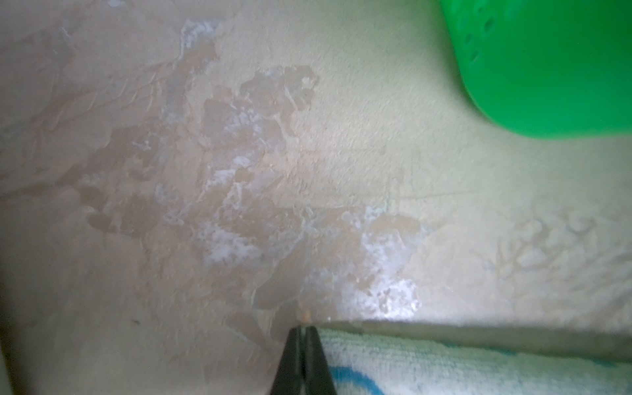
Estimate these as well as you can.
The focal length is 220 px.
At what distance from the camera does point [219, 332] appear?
~101 mm.
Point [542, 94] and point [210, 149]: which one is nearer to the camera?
Point [542, 94].
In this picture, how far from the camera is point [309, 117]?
~107 mm.
